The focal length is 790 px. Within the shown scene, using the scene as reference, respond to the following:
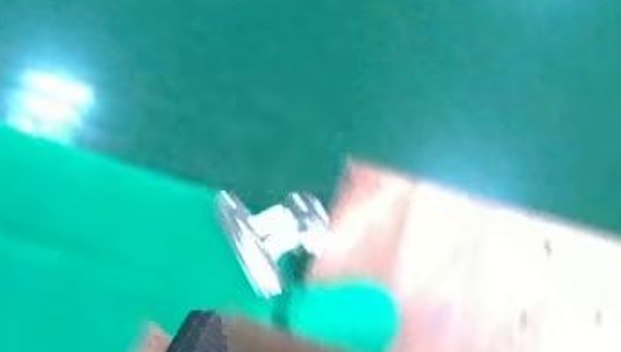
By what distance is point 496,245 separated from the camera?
0.496 metres

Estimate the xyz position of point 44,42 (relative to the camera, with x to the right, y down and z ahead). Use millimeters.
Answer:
(-177, -88, 587)

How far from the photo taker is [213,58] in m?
0.570

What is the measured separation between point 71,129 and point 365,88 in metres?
0.197

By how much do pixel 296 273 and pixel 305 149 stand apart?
8.6 centimetres

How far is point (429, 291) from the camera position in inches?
19.25

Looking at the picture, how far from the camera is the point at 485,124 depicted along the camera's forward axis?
537 millimetres

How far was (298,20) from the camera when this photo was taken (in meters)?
0.577

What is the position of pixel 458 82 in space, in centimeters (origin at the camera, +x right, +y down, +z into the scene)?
(10.3, -6.4, 55.1)

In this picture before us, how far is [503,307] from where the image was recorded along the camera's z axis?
48.0 cm

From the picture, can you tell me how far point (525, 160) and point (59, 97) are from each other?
0.316 m

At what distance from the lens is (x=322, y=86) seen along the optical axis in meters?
0.557

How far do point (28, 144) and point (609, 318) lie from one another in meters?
0.393

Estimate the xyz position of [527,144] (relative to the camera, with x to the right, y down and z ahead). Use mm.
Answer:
(147, -22, 530)

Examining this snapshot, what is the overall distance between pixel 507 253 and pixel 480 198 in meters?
0.043

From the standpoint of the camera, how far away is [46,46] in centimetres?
58.6

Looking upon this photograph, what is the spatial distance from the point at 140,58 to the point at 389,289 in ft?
0.768

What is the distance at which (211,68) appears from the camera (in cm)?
56.8
